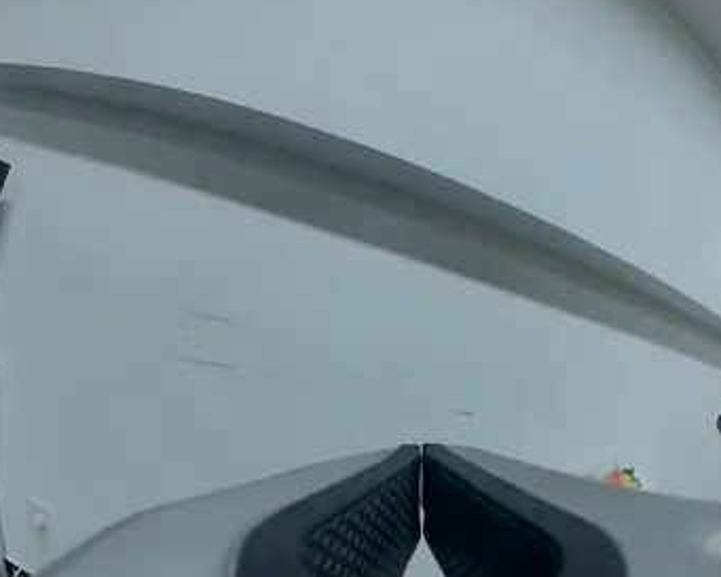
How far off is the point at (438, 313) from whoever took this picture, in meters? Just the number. 0.788
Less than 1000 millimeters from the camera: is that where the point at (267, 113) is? Yes.
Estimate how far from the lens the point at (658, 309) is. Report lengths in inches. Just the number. 35.0
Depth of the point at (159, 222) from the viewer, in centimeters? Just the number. 72.7
